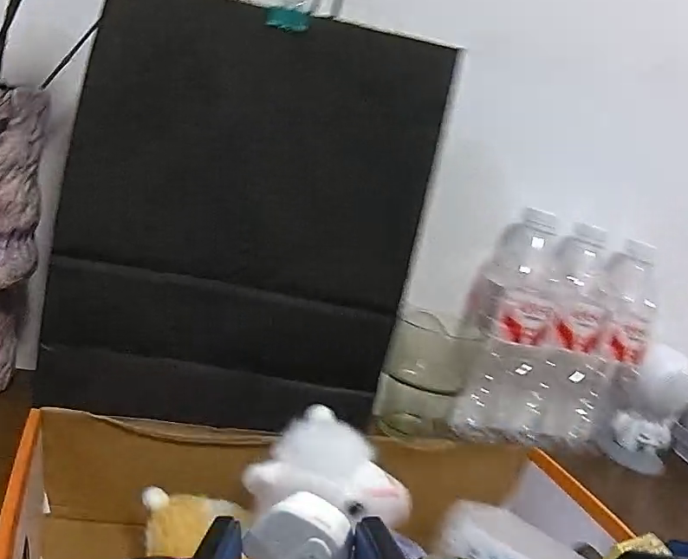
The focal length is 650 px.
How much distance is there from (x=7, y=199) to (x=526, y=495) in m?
0.419

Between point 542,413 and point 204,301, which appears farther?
point 542,413

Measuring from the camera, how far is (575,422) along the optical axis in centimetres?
64.2

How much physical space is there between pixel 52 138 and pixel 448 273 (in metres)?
0.373

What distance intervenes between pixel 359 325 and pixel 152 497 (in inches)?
8.52

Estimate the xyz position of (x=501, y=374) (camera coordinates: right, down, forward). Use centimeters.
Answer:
(14.7, 8.6, 58.8)

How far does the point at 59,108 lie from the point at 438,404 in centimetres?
41.1

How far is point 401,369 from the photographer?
573 mm

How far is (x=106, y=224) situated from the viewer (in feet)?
1.379

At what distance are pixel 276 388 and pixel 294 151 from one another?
0.566 ft

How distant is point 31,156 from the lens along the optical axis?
424 mm

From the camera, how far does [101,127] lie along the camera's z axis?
406 millimetres

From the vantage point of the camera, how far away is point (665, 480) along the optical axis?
2.021ft

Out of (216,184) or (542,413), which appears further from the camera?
(542,413)

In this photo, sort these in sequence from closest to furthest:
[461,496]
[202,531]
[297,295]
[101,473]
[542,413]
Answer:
1. [202,531]
2. [101,473]
3. [461,496]
4. [297,295]
5. [542,413]

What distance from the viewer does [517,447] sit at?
0.426 meters

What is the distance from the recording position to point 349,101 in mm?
439

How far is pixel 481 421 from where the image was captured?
24.03 inches

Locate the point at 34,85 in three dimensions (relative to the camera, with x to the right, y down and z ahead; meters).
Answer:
(-0.252, -0.170, 0.480)

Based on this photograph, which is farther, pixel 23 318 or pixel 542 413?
pixel 542 413

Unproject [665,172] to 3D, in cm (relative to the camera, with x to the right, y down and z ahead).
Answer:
(34.4, -12.5, 62.9)

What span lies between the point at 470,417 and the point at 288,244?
26.9 centimetres

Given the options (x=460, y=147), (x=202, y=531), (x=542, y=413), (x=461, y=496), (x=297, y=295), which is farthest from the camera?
(x=542, y=413)
